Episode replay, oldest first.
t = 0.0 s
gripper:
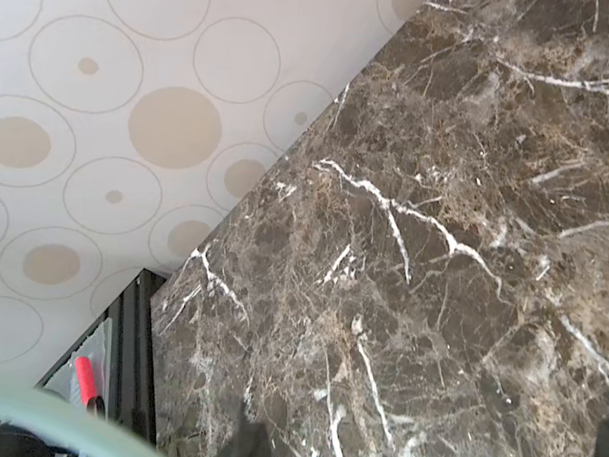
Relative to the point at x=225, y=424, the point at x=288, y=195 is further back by eleven centimetres.
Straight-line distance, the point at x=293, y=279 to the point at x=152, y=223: thirty centimetres.
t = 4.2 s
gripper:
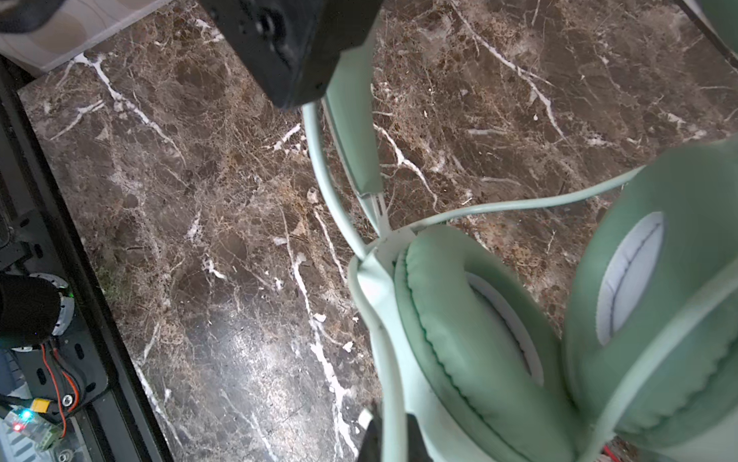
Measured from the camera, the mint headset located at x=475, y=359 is eleven centimetres away.
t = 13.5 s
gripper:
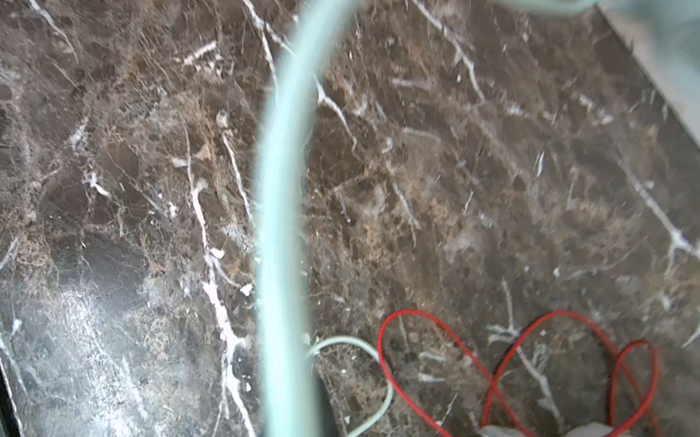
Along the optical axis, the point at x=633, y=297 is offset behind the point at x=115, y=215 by twelve centimetres.
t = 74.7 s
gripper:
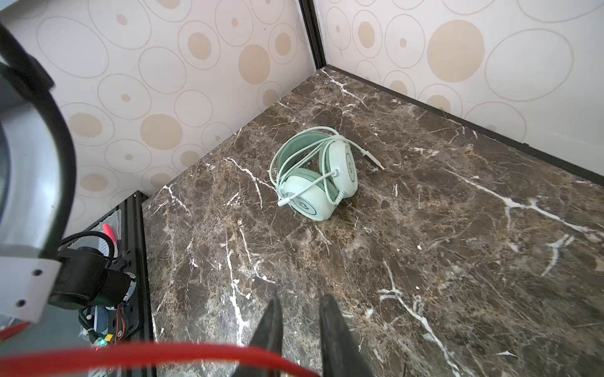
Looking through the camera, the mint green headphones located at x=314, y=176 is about thirty-four centimetres away.
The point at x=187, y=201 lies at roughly fifty-six centimetres from the camera.
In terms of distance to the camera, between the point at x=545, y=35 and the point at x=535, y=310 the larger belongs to the point at x=545, y=35.
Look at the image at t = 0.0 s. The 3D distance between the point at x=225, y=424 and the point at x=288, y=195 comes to twenty-three centimetres.
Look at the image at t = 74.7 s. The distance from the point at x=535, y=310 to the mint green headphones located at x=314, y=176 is thirty-two centimetres.
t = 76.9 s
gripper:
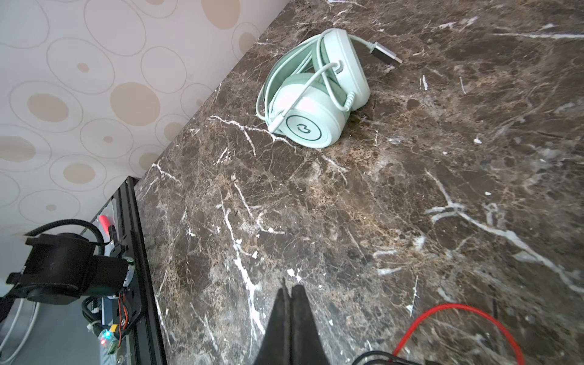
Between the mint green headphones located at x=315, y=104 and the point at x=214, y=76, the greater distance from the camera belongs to the point at x=214, y=76.
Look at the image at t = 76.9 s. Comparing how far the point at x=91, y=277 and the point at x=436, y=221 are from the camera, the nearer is the point at x=436, y=221.
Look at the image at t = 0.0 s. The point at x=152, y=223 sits seventy-three centimetres from the camera.
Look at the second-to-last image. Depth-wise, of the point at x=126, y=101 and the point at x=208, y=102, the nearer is the point at x=126, y=101.
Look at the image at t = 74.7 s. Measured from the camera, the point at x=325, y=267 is thirty-six centimetres away.
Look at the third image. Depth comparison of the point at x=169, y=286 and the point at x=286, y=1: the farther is the point at x=286, y=1.
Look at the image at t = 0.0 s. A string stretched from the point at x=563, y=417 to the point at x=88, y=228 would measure sixty-two centimetres.
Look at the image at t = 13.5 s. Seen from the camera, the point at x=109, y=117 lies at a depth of thirty-one centimetres.
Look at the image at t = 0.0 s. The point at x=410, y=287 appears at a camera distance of thirty-nine centimetres.
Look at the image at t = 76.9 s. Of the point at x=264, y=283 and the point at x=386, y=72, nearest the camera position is the point at x=264, y=283.
